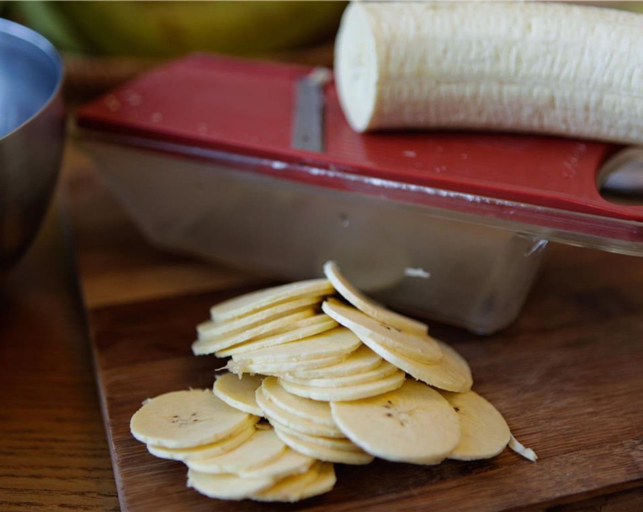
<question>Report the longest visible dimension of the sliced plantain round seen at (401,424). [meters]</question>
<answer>0.038 metres.</answer>
